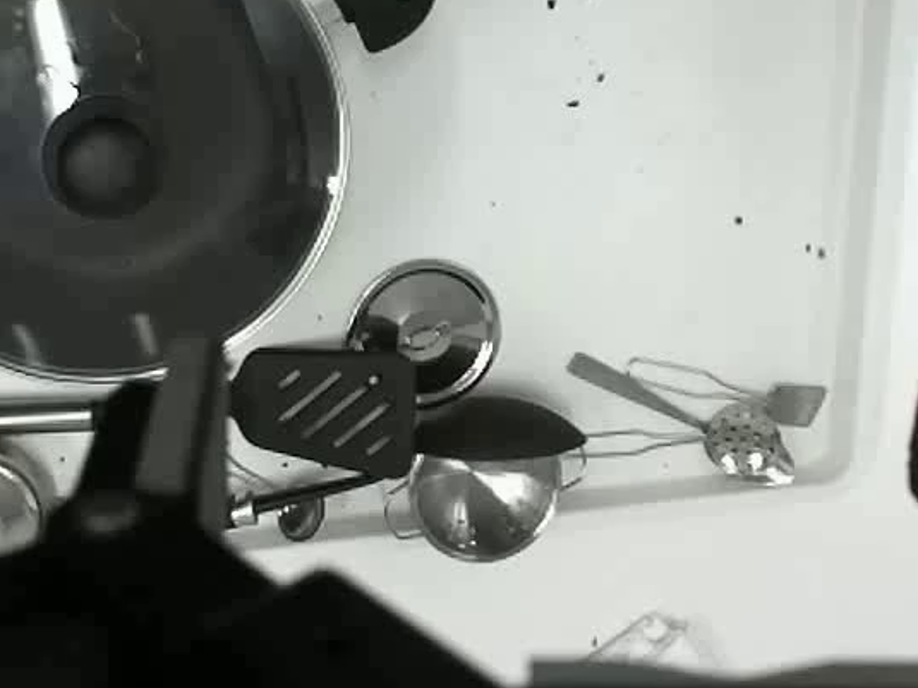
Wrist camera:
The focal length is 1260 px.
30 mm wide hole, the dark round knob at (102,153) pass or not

No.

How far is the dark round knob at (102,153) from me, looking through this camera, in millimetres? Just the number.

677

